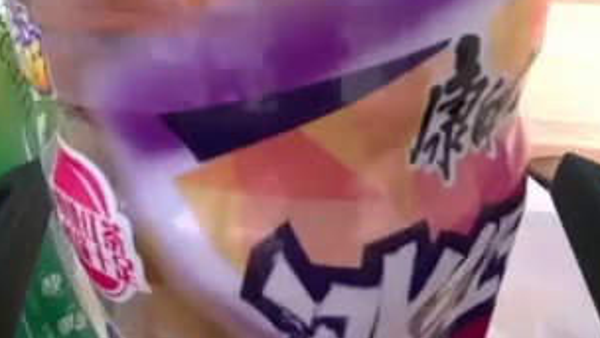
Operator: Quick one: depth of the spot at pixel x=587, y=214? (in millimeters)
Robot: 113 millimeters
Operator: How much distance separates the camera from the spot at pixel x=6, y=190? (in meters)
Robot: 0.106 meters
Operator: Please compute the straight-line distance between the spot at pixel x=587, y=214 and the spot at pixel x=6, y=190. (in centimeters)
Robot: 9.9 centimeters
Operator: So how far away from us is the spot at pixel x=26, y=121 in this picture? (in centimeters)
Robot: 13.7 centimeters
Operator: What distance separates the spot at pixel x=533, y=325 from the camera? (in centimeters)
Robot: 24.8 centimeters
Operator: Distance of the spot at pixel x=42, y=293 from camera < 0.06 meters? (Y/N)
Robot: N
